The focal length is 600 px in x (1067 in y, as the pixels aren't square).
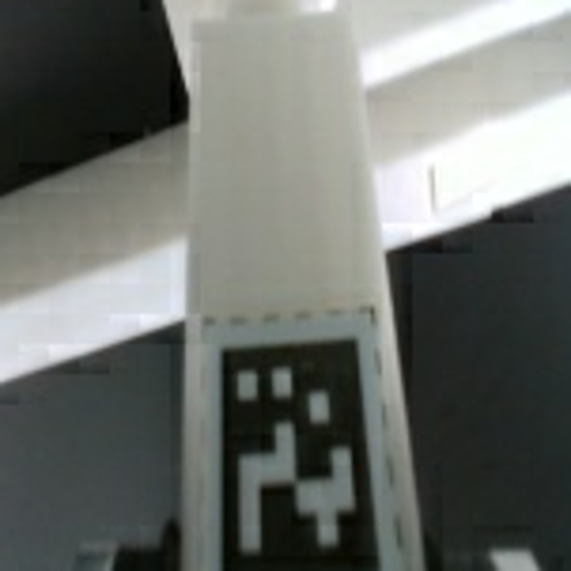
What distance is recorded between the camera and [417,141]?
0.164 meters

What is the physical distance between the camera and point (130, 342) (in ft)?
0.806

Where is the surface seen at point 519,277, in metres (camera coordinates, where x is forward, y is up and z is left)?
(0.235, 0.002, -0.091)

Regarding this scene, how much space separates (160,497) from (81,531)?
0.161 feet

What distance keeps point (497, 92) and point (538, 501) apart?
0.192 metres

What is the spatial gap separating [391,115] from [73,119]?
0.335 feet

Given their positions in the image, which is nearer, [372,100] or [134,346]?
[372,100]

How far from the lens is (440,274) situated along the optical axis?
0.761 ft

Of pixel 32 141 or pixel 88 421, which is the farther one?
pixel 88 421

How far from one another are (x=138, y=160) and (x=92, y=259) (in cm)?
2.4

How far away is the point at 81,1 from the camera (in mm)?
174

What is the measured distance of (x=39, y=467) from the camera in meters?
0.286

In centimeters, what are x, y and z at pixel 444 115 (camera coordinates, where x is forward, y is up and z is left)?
(16.4, 2.6, -4.3)

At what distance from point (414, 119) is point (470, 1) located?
0.076 ft

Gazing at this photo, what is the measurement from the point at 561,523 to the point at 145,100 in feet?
0.841

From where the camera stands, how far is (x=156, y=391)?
0.261 m

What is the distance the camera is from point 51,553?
32.7 centimetres

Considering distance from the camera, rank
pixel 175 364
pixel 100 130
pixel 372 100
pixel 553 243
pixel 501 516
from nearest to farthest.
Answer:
1. pixel 372 100
2. pixel 100 130
3. pixel 553 243
4. pixel 175 364
5. pixel 501 516

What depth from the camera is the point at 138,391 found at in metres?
0.261

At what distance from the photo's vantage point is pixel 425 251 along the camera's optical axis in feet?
0.742

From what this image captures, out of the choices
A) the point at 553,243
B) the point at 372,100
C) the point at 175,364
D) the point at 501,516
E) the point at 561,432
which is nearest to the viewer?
the point at 372,100

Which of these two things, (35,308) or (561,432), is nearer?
(35,308)

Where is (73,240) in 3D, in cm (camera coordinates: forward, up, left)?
(19.0, 0.8, 6.8)
